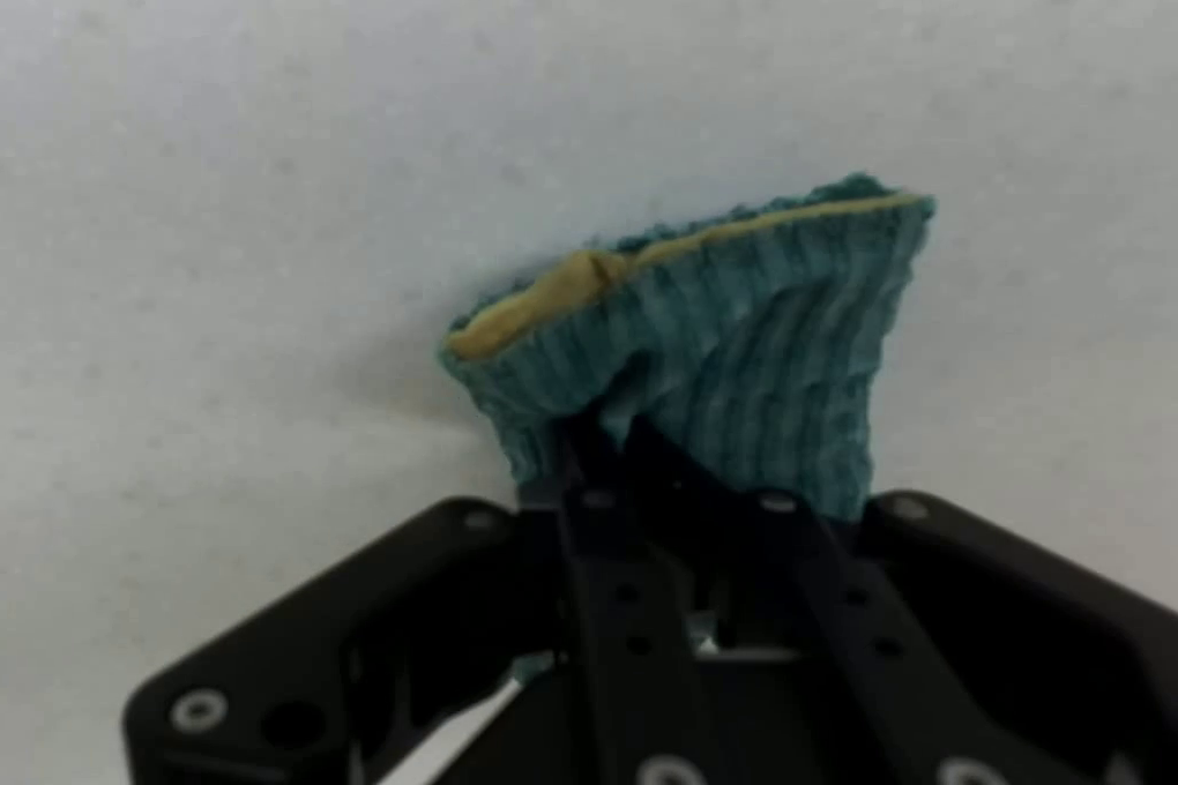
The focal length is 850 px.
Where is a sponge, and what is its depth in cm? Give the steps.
Location: (760, 358)
Opposite edges: (473, 306), (883, 351)
Apparent size = √((883 − 473)² + (351 − 306)²) = 412 px
Physical size ≈ 7.1 cm
Depth = focal length × physical size / apparent size = 850 × 7.1 / 412 = 14.6 cm
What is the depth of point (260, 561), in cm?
19.4
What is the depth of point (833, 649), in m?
0.088
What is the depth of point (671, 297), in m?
0.138
